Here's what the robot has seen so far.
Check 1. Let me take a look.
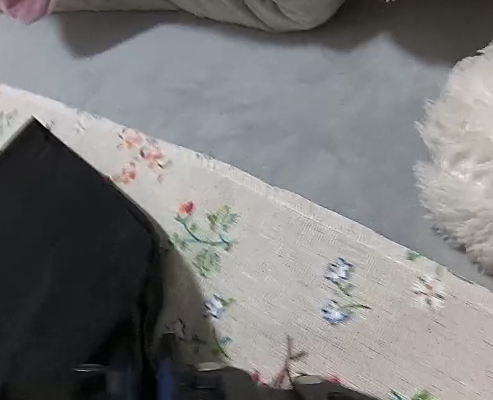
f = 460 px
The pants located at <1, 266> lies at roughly 192 mm from the camera.
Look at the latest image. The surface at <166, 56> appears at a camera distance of 249 mm.
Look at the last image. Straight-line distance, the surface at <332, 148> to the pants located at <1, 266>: 158 mm.
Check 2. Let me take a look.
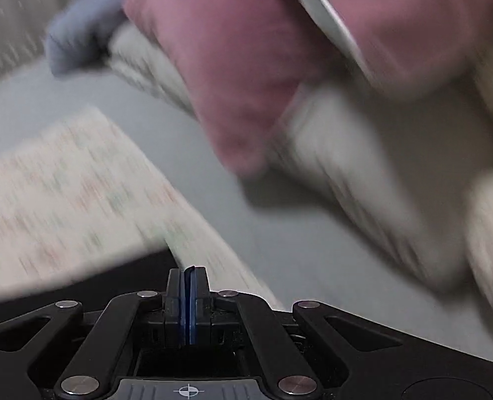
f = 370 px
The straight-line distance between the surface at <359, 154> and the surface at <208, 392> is 192 mm.
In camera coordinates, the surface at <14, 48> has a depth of 1748 mm.
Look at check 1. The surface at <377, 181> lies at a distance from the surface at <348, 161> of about 14 mm.
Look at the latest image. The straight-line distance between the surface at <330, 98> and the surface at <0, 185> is 458 mm.
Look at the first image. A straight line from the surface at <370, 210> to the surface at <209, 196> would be 62 mm long.
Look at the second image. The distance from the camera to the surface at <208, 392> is 56 mm.
